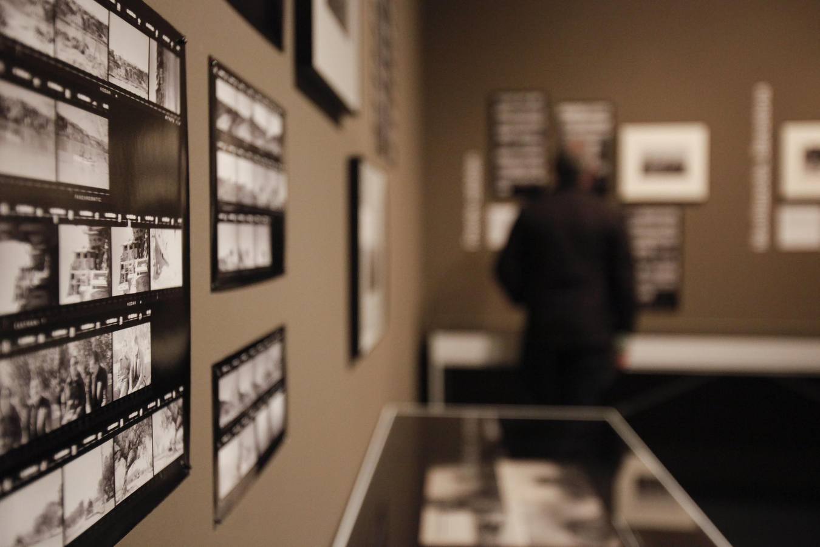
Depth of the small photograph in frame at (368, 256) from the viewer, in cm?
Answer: 221
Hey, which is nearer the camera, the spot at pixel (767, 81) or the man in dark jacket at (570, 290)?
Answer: man in dark jacket at (570, 290)
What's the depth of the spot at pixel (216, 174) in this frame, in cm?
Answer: 116
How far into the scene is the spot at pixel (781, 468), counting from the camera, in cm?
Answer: 382
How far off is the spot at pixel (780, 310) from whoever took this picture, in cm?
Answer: 433
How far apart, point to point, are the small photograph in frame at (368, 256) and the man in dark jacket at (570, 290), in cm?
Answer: 132
